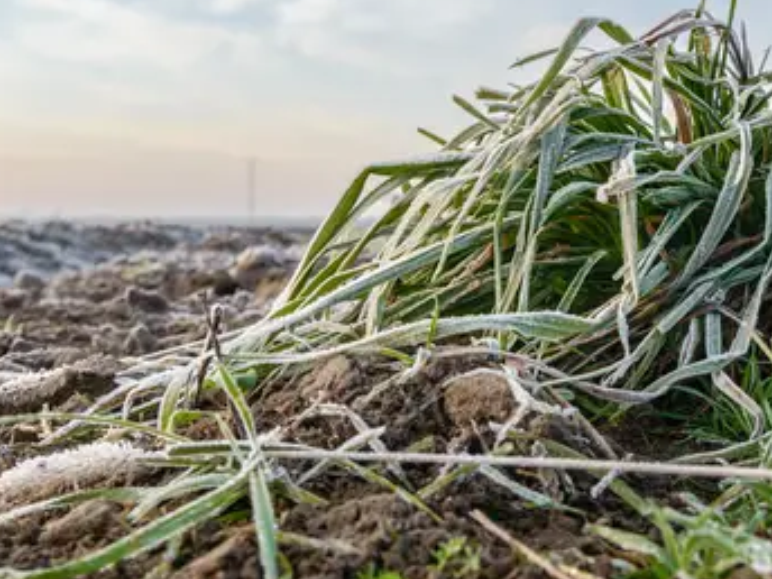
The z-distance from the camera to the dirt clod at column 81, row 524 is 53 cm.
